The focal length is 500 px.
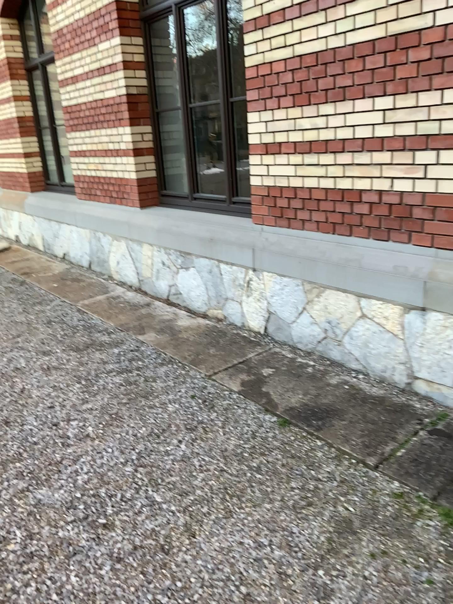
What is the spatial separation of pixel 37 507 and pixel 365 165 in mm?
2427

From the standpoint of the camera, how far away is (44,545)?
6.61 feet

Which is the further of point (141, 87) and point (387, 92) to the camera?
point (141, 87)

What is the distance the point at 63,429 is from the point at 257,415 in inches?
42.9

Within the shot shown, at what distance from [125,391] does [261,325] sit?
1183mm

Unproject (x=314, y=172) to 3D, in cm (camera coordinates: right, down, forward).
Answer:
(56, -78, 314)

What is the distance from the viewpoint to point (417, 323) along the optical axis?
107 inches

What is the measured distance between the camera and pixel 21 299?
191 inches

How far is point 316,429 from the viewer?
2.60 meters

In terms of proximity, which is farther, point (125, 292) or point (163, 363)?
point (125, 292)

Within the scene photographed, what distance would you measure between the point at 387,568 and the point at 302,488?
0.50 meters

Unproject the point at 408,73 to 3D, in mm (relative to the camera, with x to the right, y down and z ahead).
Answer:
(921, -1121, 2516)

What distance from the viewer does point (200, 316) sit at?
4.25 meters

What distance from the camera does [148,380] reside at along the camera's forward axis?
3.31 meters

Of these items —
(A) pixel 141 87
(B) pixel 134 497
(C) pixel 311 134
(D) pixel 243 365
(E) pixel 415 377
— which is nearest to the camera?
(B) pixel 134 497

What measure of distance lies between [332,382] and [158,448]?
3.71ft

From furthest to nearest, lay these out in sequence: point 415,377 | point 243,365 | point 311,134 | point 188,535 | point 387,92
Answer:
point 243,365
point 311,134
point 415,377
point 387,92
point 188,535

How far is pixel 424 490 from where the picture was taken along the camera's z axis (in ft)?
6.98

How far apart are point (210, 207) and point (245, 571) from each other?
139 inches

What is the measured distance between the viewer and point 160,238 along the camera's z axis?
453 cm

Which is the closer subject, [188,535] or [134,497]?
[188,535]

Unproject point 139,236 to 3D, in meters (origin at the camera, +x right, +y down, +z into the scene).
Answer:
(-0.82, -0.57, 4.76)

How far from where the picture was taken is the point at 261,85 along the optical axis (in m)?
3.26
